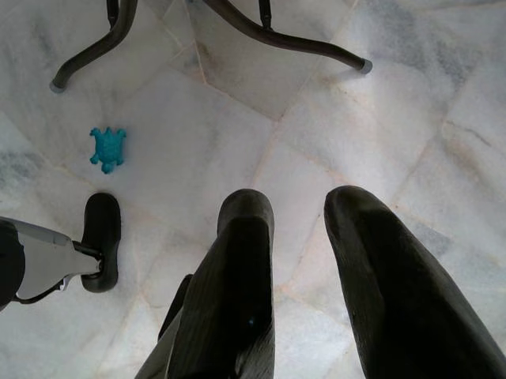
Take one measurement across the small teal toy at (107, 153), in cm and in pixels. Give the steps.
Real span ≈ 9.1 cm
Opposite edges: (107, 127), (107, 173)
Span in pixels = 173 − 127 = 46 px
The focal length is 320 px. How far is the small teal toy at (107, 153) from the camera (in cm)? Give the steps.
Distance = focal length × real span / span in pixels = 320 × 9.1 / 46 = 63.3 cm
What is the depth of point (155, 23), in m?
0.649
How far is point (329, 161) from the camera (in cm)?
63.9
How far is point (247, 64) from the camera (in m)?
0.643
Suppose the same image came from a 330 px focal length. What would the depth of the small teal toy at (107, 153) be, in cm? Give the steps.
Distance = focal length × real span / span in pixels = 330 × 9.1 / 46 = 65.3 cm
